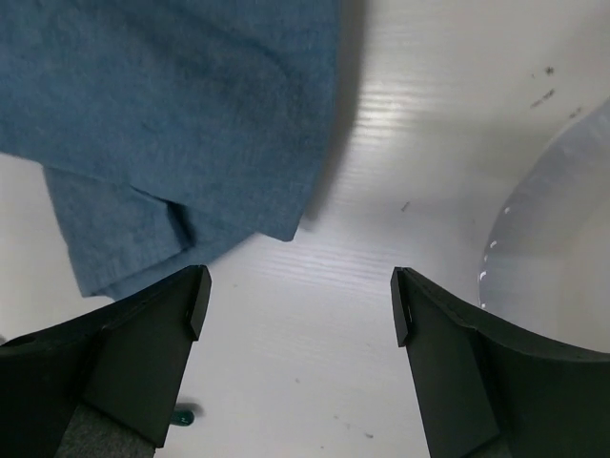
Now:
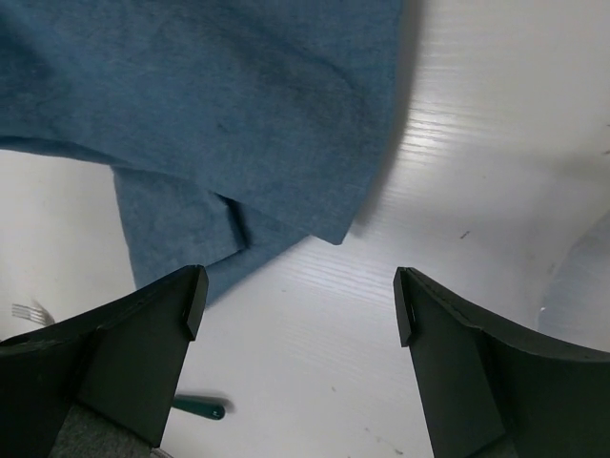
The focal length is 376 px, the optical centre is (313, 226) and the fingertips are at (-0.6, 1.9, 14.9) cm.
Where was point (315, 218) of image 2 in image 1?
[262, 218]
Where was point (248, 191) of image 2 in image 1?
[186, 193]
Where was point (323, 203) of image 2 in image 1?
[268, 202]
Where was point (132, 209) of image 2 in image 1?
[66, 204]
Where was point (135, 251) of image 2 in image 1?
[75, 249]
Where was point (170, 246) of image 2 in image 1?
[110, 245]
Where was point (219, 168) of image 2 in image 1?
[152, 170]
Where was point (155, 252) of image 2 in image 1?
[95, 250]
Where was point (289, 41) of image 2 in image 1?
[213, 21]
